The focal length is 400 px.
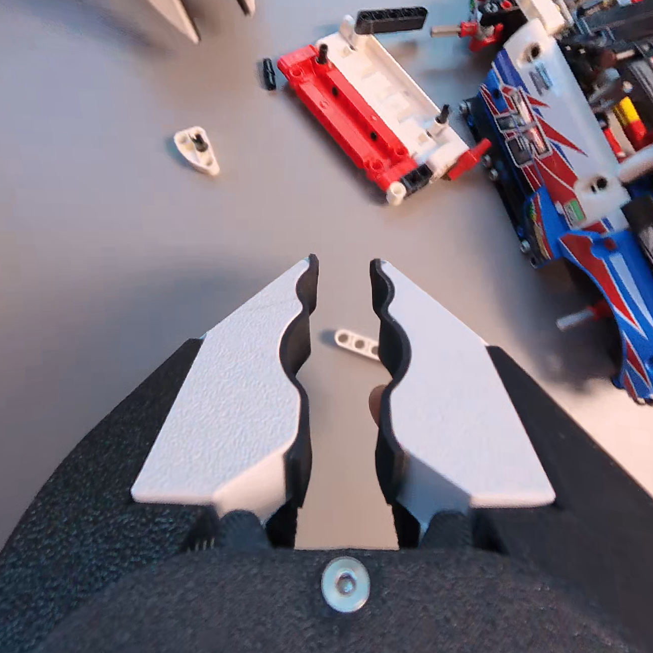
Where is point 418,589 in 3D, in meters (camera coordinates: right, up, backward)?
(0.011, -0.032, -0.051)

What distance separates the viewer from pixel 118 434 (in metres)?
0.076

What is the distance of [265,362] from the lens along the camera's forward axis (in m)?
0.090

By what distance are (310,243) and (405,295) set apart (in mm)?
99

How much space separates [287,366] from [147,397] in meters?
0.029

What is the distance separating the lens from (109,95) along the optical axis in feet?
0.692

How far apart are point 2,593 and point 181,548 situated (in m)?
0.022

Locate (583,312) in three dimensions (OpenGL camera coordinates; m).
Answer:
(0.114, 0.007, -0.173)

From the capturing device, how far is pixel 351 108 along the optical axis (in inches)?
7.85

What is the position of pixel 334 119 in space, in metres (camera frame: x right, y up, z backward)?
(0.004, 0.103, -0.193)

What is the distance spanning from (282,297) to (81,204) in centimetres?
15.3

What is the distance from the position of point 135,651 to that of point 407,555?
0.033 metres

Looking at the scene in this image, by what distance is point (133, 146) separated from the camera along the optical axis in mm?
207

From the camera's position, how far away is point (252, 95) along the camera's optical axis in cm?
20.9

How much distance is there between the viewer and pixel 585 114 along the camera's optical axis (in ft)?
0.498

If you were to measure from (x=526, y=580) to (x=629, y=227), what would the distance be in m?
0.151

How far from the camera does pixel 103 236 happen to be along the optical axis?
20.2cm

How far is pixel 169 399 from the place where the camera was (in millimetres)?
82
